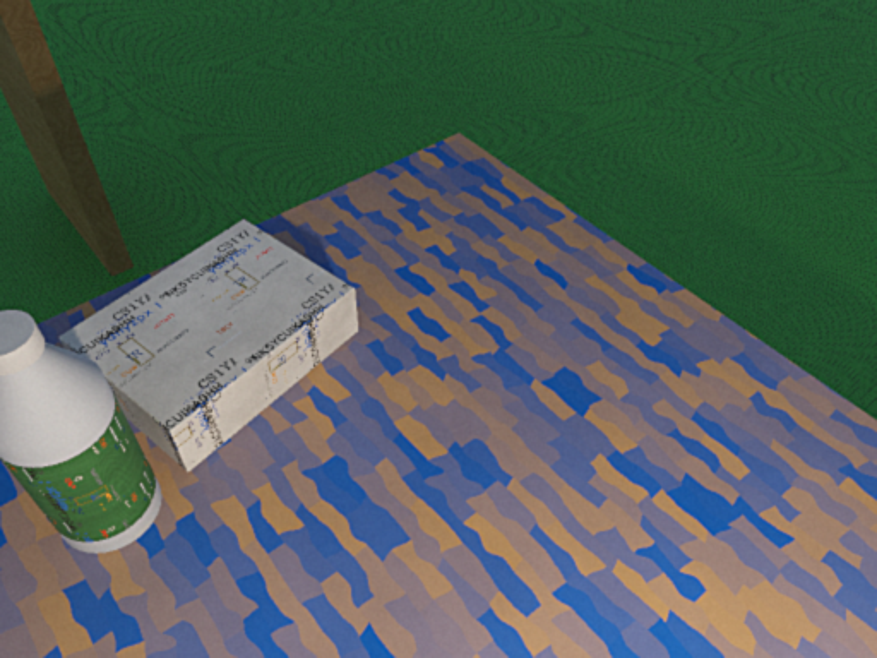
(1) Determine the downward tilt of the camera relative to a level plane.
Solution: 48°
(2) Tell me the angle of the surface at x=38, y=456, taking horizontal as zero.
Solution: 90°
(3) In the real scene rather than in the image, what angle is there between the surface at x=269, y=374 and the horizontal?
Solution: 90°
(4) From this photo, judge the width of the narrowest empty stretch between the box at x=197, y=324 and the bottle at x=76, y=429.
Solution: 15 millimeters
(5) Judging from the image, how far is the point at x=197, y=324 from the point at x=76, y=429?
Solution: 152 millimeters
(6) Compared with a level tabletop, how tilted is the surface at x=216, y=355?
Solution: 0°
